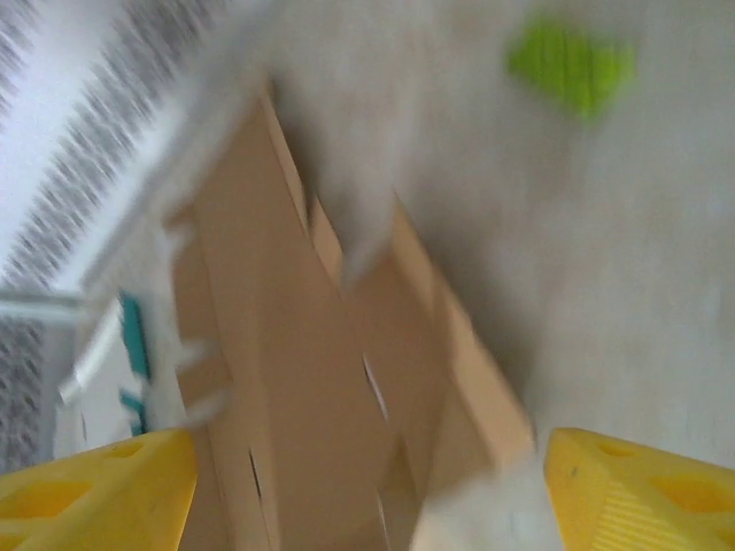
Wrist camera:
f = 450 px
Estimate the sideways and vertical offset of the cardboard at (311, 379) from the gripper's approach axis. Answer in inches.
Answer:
left 1.6 in; down 5.4 in
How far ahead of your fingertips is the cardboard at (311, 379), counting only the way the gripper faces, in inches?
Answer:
around 7.8 in
